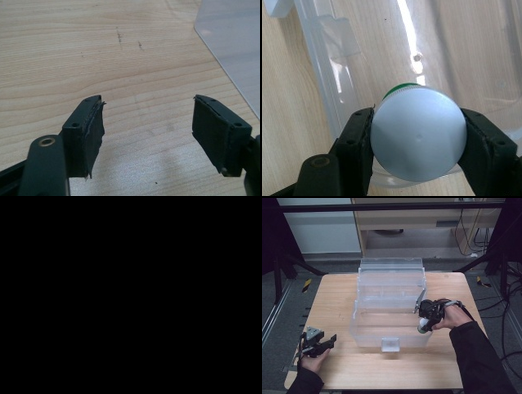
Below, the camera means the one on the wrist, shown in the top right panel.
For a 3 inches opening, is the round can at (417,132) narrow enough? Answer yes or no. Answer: Yes.
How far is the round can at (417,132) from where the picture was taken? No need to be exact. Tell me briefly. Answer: Close to 3 inches.
